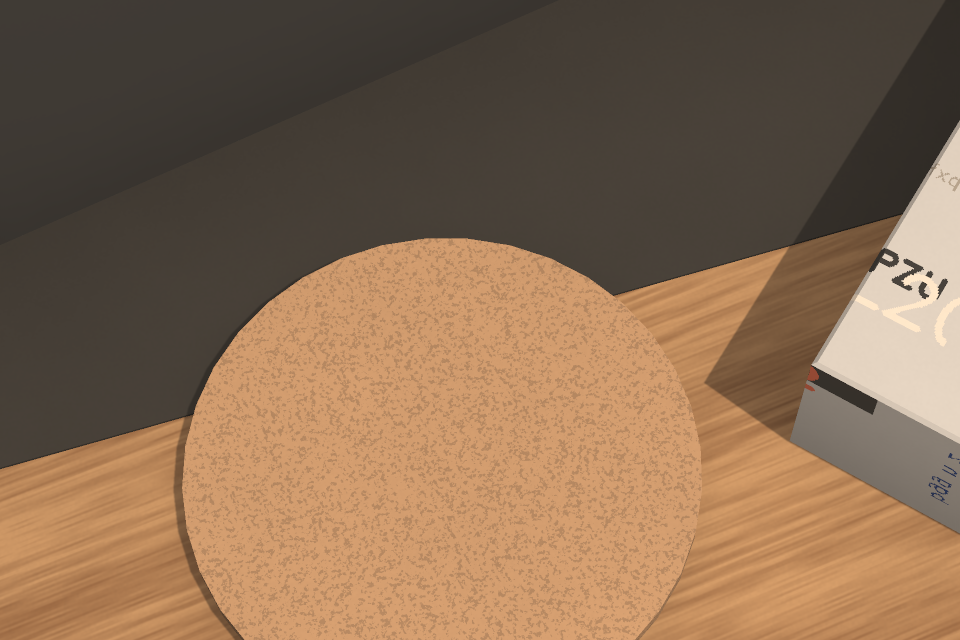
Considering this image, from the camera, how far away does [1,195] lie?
1.472 feet

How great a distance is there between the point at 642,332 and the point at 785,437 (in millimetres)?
36

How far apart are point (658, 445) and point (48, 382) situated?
4.96 inches

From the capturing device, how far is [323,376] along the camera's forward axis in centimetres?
44.5

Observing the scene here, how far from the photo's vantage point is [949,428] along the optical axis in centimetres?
40.1

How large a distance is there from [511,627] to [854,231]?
0.377 ft

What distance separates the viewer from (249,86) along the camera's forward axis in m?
0.458

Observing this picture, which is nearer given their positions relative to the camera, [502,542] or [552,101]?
[502,542]

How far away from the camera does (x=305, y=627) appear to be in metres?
0.422

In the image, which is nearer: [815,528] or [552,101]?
[815,528]

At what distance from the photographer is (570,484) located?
43.4cm

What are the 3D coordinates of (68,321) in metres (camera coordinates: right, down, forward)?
(-0.086, 0.000, 0.456)

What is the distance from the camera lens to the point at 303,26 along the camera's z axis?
17.69 inches

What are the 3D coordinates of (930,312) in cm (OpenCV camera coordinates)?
(8.5, -0.1, 41.1)

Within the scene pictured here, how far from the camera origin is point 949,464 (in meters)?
0.410

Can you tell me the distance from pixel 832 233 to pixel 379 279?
9.6 centimetres

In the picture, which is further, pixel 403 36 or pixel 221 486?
pixel 403 36

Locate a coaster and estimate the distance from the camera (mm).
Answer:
[442, 456], 437 mm
